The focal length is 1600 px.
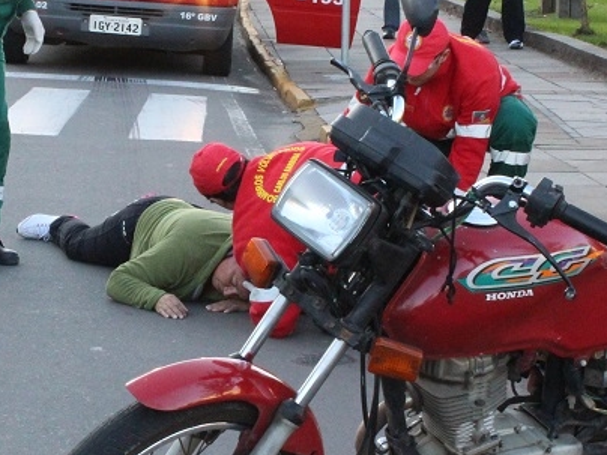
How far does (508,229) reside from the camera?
11.3 ft

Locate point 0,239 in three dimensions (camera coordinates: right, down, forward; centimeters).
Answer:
(-156, 6, 813)

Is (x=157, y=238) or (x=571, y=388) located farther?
(x=157, y=238)

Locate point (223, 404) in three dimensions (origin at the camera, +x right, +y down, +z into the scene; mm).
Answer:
(-176, 389, 3509)

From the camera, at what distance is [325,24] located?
15.5 m

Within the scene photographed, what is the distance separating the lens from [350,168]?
347 centimetres

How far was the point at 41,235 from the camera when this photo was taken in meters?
8.17

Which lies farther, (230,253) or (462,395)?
(230,253)

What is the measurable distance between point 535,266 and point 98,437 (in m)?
1.04

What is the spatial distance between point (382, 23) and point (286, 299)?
16.4 m

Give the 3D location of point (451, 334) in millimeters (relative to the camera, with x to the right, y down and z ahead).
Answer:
(322, 233, 3543)

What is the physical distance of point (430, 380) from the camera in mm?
3699

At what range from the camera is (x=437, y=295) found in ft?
11.5

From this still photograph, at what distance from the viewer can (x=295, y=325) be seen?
6.54 meters

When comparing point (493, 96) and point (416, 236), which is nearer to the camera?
point (416, 236)

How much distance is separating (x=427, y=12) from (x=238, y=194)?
2.70 metres

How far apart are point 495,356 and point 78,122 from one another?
8839 millimetres

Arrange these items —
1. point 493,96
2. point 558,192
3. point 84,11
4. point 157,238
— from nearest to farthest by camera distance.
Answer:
point 558,192 < point 493,96 < point 157,238 < point 84,11

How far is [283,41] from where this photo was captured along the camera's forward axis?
15.5 m

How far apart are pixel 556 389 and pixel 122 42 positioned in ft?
37.8

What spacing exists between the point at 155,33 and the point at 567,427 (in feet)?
37.6

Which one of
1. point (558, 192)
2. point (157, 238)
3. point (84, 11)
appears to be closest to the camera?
point (558, 192)

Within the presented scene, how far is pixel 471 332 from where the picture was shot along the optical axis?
3.57 meters
